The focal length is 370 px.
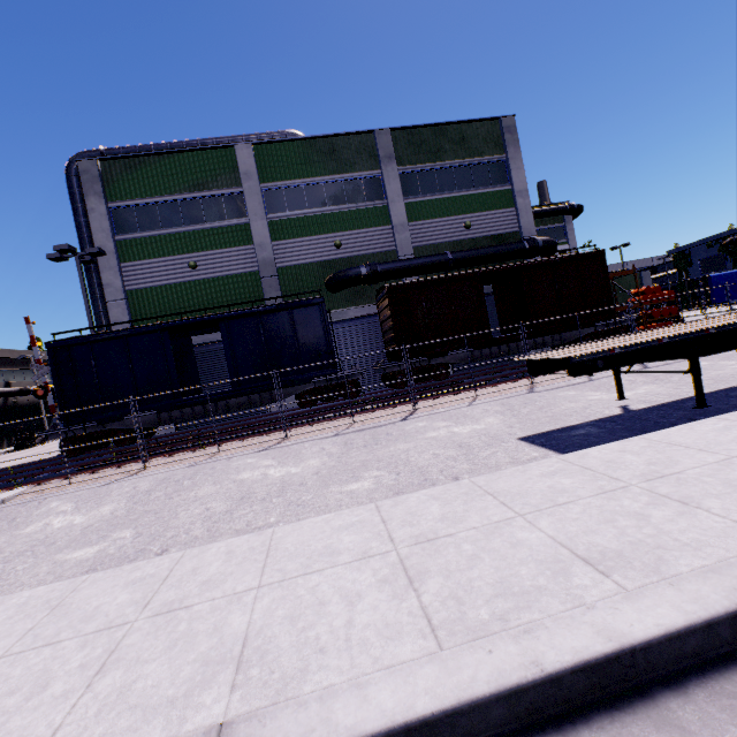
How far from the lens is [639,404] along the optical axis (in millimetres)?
8609

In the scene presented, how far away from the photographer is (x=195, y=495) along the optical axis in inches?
324

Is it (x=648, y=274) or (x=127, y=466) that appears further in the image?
(x=648, y=274)

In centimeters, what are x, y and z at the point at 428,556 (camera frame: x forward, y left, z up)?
(317, -52, -162)

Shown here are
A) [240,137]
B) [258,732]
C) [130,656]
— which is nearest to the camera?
[258,732]

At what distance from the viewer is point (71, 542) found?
6.72 m

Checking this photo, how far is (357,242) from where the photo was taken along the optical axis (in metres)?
21.5

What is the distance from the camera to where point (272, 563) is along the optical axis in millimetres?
3578

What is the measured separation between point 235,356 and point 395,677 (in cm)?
1488

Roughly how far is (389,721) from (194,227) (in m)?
22.9

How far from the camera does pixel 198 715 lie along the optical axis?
204 centimetres

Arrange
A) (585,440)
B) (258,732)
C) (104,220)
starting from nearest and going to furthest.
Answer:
(258,732) → (585,440) → (104,220)

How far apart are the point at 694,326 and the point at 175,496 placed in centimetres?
1176

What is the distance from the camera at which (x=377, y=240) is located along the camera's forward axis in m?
21.7

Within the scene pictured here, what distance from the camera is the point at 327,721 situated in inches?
72.4

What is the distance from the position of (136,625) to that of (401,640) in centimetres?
224

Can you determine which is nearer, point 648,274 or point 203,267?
point 203,267

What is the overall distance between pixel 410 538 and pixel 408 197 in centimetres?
2198

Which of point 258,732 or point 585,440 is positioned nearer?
point 258,732

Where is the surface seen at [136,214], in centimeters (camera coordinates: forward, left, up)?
(1992, 1254, 831)

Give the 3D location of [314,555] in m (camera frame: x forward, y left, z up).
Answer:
(3.57, 0.52, -1.82)

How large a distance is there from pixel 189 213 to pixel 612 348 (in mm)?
21399

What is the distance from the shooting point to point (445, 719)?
1798 millimetres
